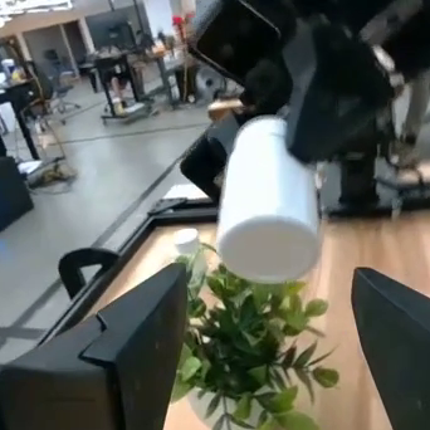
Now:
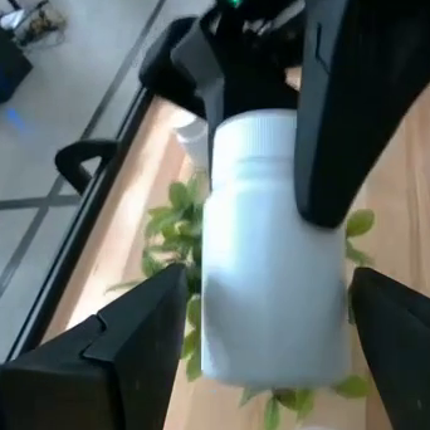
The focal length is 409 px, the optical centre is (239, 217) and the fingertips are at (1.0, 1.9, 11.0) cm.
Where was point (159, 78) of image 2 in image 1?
[195, 165]
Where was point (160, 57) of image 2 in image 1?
[200, 145]
